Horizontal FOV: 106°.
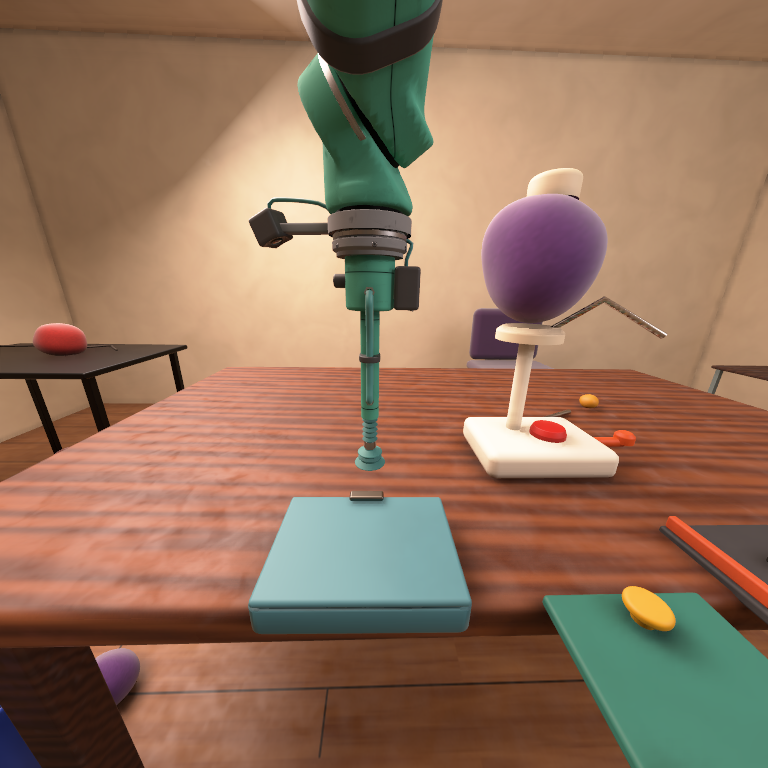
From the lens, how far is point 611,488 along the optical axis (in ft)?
1.50

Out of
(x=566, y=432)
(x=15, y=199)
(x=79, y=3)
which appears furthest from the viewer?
(x=15, y=199)

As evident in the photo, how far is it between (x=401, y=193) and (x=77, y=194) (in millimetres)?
3250

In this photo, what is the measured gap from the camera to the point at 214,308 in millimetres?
2400

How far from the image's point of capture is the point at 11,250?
199.5cm

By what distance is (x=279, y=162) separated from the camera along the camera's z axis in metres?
2.10

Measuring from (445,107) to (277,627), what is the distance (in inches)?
112.86

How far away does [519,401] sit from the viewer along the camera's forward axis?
1.709 feet

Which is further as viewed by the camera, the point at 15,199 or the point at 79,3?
the point at 15,199

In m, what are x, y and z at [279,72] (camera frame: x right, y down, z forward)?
(-0.713, -2.127, 1.941)

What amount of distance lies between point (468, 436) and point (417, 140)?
0.48 m

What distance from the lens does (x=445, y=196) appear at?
2.20 m

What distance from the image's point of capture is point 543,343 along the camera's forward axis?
44.7cm

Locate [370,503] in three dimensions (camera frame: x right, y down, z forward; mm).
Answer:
(-17, 152, 362)

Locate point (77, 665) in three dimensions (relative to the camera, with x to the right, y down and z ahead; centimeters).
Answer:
(-48.4, 44.5, 44.9)

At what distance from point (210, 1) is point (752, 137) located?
3.82 m

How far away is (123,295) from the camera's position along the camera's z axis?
2.35m

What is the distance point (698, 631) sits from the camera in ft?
0.83

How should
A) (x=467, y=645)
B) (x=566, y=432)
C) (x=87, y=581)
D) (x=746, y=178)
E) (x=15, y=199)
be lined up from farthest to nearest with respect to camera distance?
(x=746, y=178)
(x=15, y=199)
(x=467, y=645)
(x=566, y=432)
(x=87, y=581)

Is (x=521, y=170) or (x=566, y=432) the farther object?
(x=521, y=170)

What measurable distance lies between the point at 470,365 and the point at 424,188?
140.7 centimetres

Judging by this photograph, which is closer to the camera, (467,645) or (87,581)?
(87,581)

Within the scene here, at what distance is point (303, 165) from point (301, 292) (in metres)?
0.90
